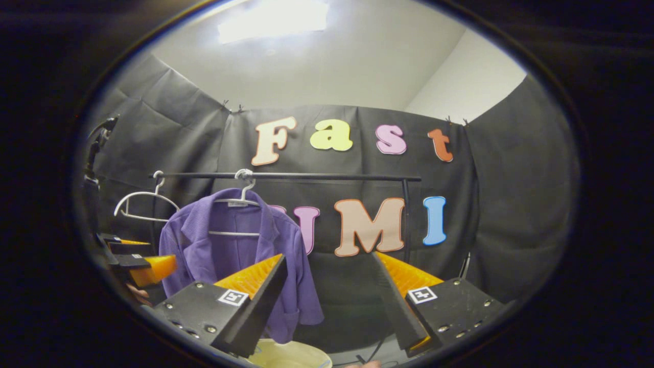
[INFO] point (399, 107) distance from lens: 1794 mm
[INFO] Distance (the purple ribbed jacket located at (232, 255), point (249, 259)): 47 mm
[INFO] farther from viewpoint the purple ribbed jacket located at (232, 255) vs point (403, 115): point (403, 115)
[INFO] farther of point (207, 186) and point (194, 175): point (207, 186)
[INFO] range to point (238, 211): 382 mm
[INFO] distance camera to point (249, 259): 362 mm
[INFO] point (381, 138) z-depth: 909 mm
